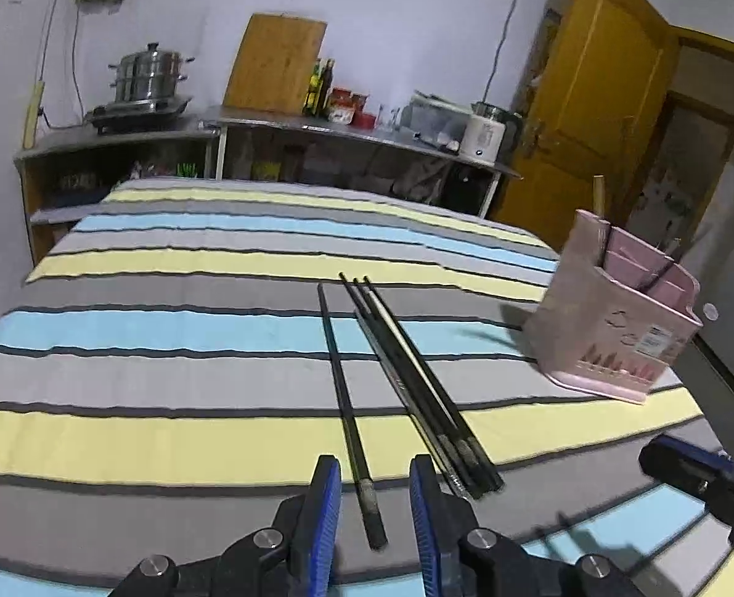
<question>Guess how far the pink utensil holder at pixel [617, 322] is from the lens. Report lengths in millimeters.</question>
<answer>Somewhere near 270 mm.</answer>
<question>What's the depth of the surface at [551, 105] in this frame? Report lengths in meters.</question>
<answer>Estimated at 1.32 m.</answer>
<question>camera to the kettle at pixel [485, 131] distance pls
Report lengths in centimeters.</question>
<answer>Estimated at 126 cm.</answer>
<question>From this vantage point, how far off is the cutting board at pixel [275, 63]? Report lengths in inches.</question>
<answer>I'd estimate 50 in.</answer>
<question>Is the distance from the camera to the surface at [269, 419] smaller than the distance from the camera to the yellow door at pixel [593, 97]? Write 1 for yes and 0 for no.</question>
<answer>1</answer>
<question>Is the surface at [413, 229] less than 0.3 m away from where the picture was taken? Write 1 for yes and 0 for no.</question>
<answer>0</answer>
